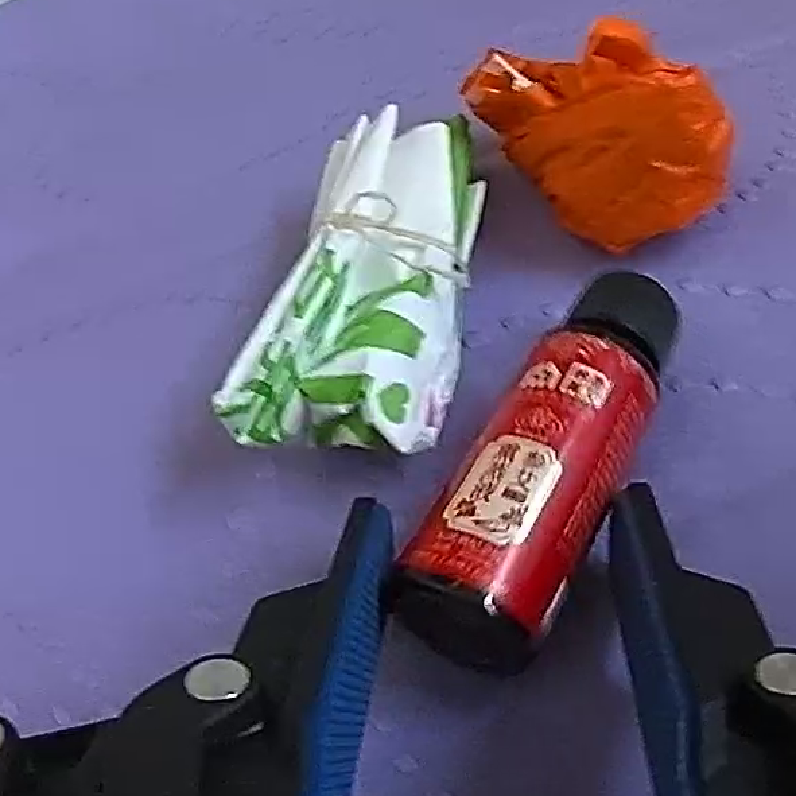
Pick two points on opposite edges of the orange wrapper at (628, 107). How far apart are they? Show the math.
Actual span ~ 3.9 cm
Endpoints: (535, 182), (683, 64)
Span in the image = sqrt((683 - 535)**2 + (182 - 64)**2) = 189 px
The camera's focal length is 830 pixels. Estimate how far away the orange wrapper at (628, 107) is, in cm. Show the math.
Distance from the camera = focal length * actual span / span in the image = 830 * 3.9 / 189 = 17.1 cm
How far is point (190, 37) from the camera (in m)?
0.246
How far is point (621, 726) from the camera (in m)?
0.109
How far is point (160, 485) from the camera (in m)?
0.140
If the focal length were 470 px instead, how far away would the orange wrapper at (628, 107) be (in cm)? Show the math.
Distance from the camera = focal length * actual span / span in the image = 470 * 3.9 / 189 = 9.7 cm
